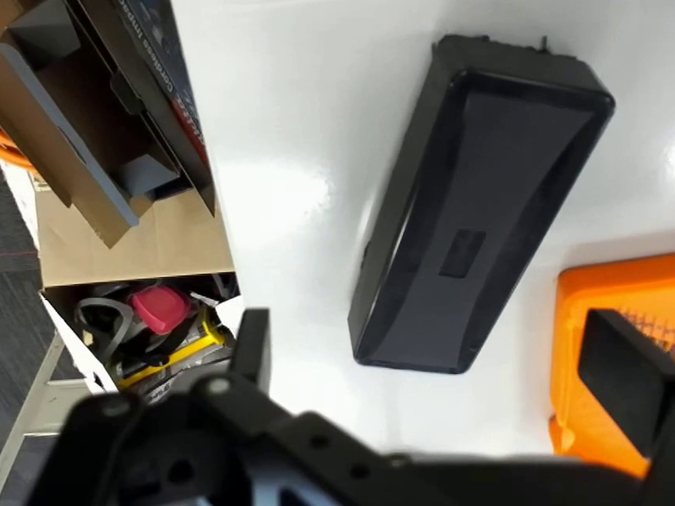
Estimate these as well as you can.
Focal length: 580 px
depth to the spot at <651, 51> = 17.8 cm
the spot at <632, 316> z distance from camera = 23.1 cm
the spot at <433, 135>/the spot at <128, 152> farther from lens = the spot at <128, 152>
